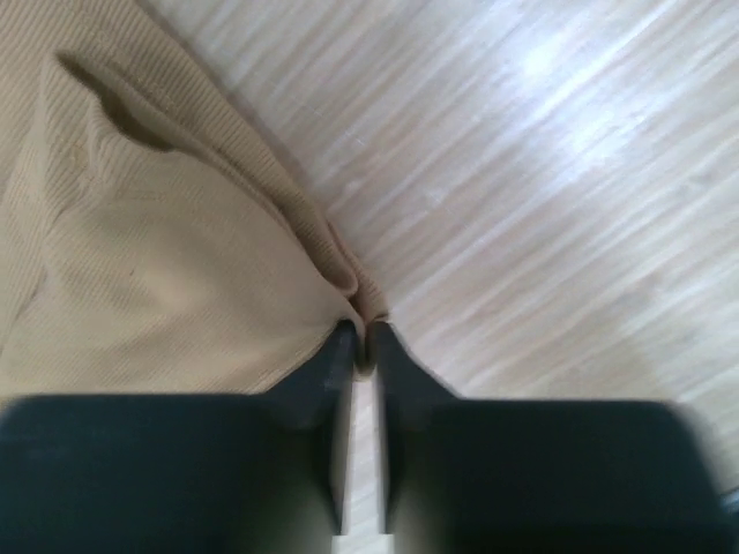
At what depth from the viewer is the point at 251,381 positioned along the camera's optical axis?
170 millimetres

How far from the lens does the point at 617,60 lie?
127 millimetres

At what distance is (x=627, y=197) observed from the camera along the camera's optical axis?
14.4 cm

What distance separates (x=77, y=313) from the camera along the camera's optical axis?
0.159m

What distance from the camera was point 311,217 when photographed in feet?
0.473

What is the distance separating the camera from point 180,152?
0.133 m

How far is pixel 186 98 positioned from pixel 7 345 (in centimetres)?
12.5

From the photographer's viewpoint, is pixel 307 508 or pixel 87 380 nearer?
pixel 307 508

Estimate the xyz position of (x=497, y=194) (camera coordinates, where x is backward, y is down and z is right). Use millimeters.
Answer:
(-145, -26, 40)

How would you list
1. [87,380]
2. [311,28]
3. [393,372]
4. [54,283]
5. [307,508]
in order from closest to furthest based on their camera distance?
[307,508] → [393,372] → [311,28] → [54,283] → [87,380]

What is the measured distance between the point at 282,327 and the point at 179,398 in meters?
0.119

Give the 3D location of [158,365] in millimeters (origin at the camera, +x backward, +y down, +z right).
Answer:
(-170, 34, -80)

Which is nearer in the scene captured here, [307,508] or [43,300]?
[307,508]

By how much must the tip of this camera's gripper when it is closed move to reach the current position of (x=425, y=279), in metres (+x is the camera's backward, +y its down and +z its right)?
(-0.011, -0.017, 0.022)

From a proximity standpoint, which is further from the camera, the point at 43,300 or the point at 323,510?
the point at 43,300

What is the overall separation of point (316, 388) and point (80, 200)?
105mm

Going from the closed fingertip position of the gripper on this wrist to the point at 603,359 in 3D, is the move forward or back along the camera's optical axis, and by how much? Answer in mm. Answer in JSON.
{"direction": "forward", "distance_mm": 22}

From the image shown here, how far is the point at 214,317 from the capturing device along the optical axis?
0.154 metres

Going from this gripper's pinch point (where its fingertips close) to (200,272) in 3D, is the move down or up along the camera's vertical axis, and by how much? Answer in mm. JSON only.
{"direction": "up", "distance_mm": 19}

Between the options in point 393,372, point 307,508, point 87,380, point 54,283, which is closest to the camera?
point 307,508

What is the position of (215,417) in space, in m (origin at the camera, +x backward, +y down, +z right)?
(-0.035, 0.011, -0.012)

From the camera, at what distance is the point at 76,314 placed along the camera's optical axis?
159 mm

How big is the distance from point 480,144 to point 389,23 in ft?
0.143

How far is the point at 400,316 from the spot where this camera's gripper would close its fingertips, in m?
0.023

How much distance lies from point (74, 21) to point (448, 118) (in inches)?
4.30

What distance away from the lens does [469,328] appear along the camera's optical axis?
16.8 cm

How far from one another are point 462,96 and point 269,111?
5.8 centimetres
